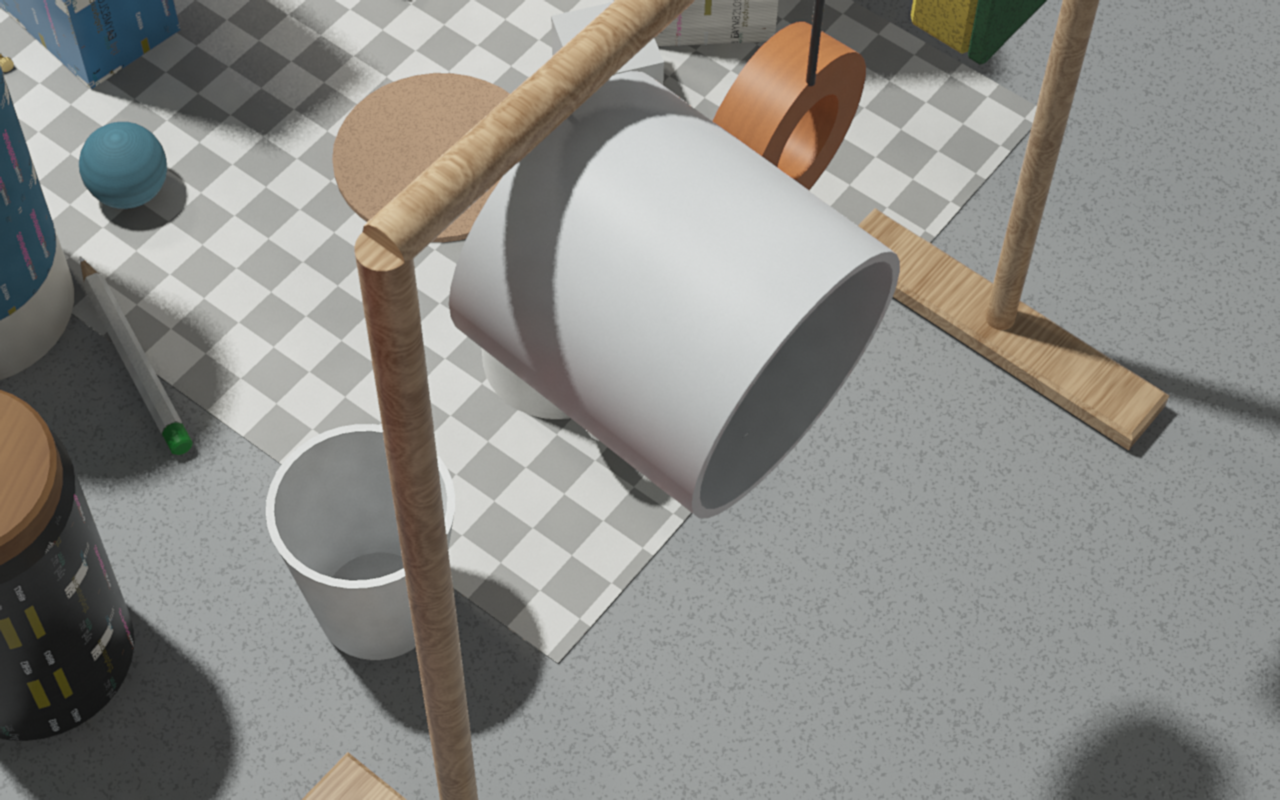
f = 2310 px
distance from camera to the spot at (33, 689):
88.6 centimetres
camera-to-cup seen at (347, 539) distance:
95.7 centimetres
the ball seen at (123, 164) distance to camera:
103.9 centimetres
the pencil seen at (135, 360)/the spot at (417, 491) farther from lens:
the pencil seen at (135, 360)
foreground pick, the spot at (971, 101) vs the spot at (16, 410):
the spot at (16, 410)
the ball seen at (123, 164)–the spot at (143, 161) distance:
0.9 centimetres
